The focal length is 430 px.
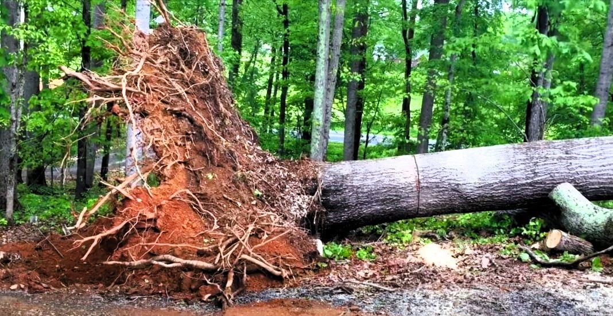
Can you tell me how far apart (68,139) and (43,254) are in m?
2.29

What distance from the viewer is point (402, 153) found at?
15.7 m

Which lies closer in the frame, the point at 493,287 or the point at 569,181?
the point at 493,287

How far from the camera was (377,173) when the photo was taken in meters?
7.18

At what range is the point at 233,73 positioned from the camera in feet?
47.4

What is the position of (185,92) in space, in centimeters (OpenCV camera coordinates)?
(-188, -102, 666)

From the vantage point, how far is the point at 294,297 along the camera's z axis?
4.90 meters

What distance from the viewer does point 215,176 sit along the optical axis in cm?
631

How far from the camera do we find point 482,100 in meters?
12.3

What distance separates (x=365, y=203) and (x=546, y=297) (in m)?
2.92

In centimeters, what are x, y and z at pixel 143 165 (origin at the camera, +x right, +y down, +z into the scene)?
(-226, 10, 593)

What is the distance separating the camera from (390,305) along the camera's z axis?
468 cm

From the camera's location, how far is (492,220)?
7.55 metres

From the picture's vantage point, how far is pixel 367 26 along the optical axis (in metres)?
14.9

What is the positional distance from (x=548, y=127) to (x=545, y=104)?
868 mm

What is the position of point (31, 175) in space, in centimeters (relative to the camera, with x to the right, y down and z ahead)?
(-842, 54, 1311)

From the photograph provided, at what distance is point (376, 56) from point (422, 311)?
43.4 ft

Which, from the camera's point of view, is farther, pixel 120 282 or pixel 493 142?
pixel 493 142

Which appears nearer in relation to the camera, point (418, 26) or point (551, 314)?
point (551, 314)

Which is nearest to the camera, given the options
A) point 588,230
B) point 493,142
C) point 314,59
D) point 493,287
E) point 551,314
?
point 551,314

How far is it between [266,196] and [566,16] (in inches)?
333

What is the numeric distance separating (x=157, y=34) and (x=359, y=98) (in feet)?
35.4

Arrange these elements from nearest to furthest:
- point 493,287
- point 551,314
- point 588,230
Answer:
point 551,314 < point 493,287 < point 588,230
